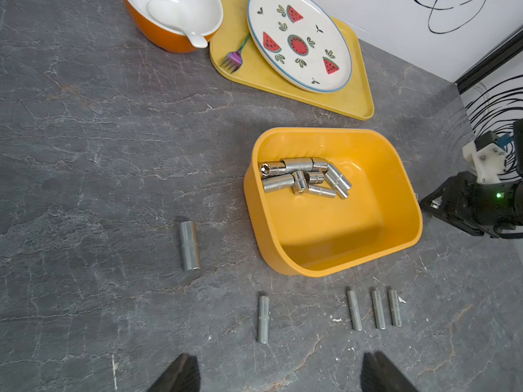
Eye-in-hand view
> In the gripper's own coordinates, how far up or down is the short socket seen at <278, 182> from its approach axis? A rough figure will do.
Shift 4 centimetres down.
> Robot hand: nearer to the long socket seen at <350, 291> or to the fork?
That's the long socket.
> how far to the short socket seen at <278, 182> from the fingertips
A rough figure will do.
Approximately 26 centimetres.
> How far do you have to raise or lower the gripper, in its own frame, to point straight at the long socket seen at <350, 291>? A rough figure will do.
Move 16 centimetres down.
